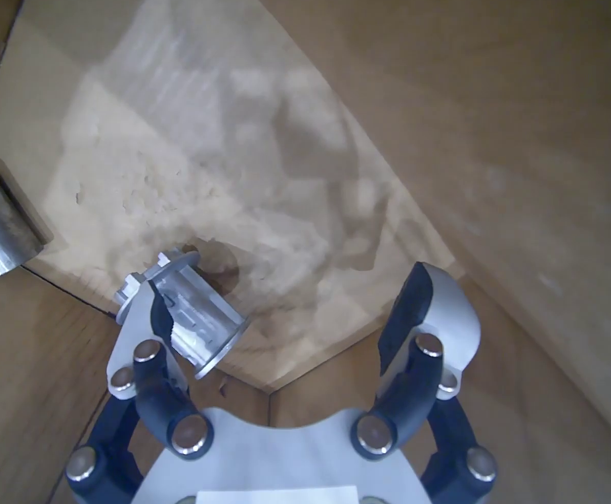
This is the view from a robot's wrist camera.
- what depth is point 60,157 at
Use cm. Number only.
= 12.5
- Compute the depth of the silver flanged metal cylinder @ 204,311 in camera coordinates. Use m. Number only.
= 0.130
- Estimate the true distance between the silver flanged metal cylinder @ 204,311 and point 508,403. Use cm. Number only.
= 16.7
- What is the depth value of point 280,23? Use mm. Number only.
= 104
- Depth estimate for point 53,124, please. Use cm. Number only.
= 11.6
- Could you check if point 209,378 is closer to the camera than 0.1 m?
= no
